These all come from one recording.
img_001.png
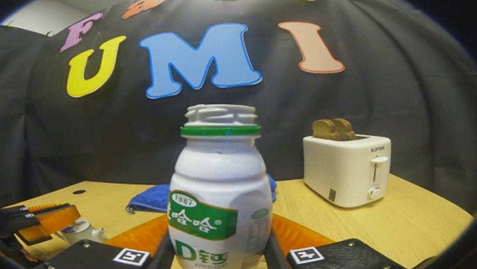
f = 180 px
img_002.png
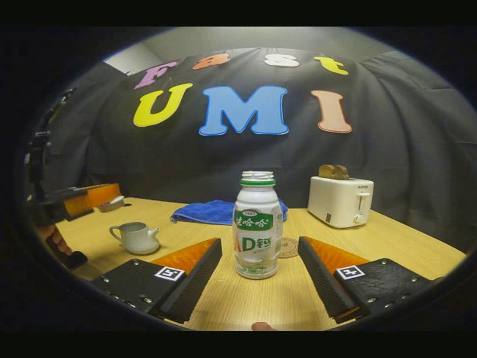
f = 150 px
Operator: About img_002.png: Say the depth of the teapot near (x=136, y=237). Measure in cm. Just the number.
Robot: 20.3
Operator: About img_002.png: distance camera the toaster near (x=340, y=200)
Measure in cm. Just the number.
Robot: 31.7
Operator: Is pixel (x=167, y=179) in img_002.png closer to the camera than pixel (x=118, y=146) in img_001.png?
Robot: no
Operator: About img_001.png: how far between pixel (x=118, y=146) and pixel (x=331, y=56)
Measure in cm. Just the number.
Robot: 82.3
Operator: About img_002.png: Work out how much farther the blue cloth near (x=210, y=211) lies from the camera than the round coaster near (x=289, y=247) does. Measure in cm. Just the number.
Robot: 18.6
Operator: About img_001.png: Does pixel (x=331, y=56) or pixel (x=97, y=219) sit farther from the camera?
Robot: pixel (x=331, y=56)
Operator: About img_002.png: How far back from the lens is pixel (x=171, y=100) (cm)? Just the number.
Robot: 53.8
